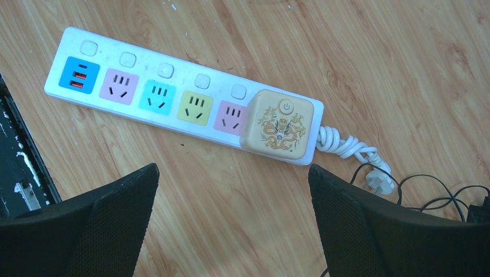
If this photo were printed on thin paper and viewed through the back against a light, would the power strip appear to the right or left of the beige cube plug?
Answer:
right
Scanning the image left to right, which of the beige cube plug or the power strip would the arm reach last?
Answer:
the beige cube plug
